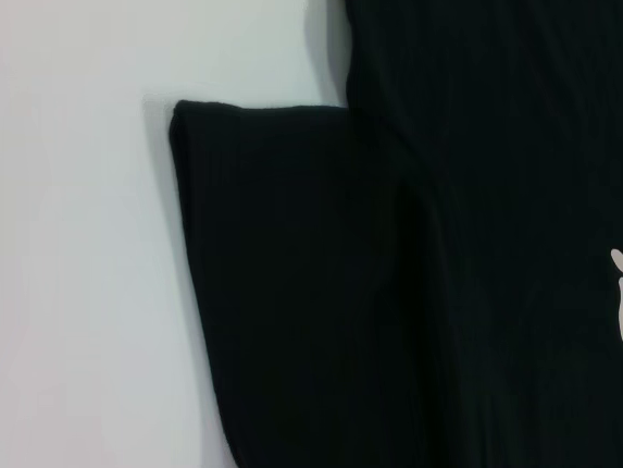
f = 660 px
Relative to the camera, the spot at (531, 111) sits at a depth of 34 cm.
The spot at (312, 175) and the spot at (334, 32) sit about 7 cm from each other.
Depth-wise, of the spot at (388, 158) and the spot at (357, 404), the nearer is the spot at (357, 404).
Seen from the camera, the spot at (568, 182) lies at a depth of 34 cm.
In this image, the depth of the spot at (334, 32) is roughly 29 cm.
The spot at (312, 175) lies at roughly 26 cm from the camera.
